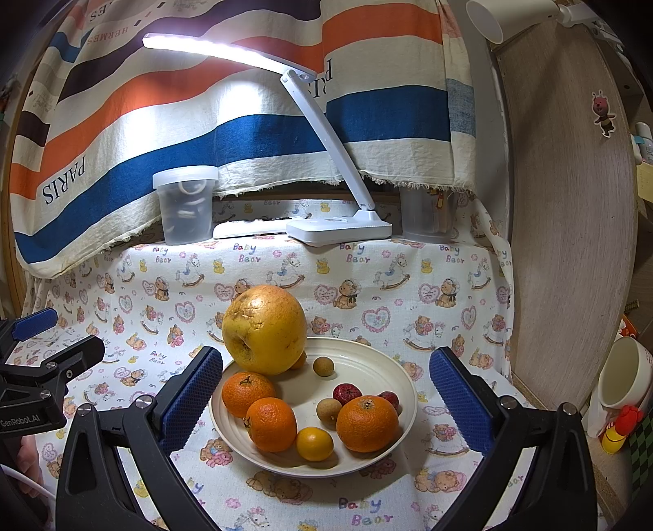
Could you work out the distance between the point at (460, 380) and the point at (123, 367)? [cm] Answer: 37cm
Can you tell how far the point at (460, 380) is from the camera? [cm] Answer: 8cm
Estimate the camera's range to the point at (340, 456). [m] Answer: 0.16m
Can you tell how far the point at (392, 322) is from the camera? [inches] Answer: 12in
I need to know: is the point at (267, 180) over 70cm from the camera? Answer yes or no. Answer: No
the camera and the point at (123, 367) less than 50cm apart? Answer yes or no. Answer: Yes
